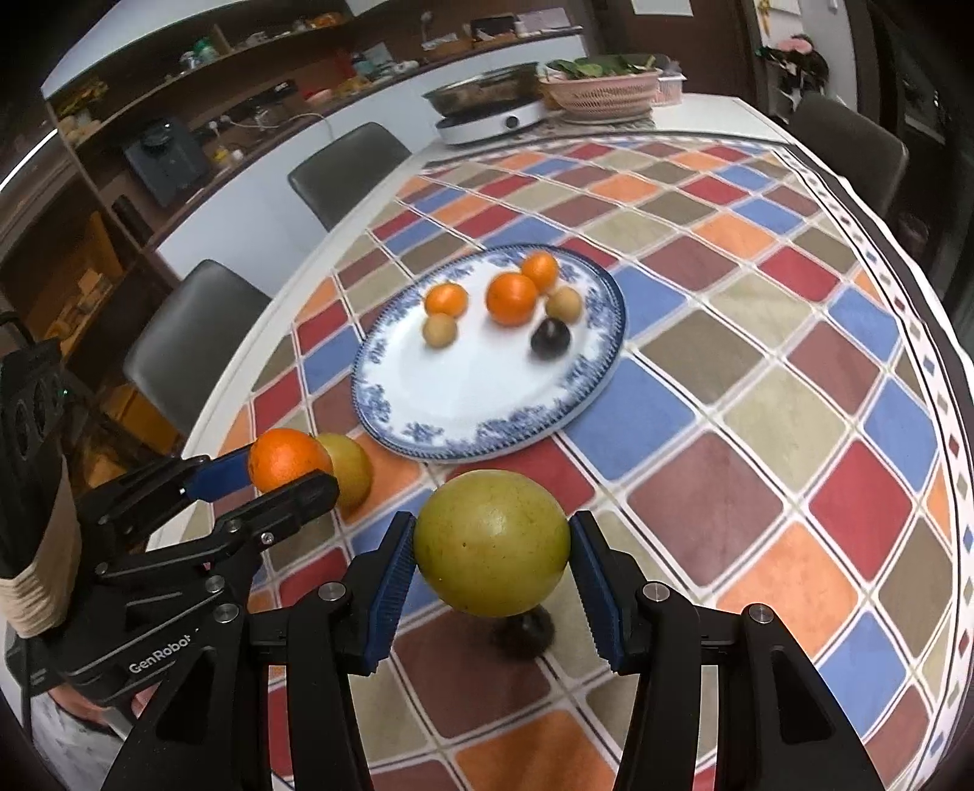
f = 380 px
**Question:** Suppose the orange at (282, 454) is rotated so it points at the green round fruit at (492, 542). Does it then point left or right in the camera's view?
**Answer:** Right.

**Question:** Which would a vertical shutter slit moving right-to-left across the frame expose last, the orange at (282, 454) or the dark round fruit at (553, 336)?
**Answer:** The orange.

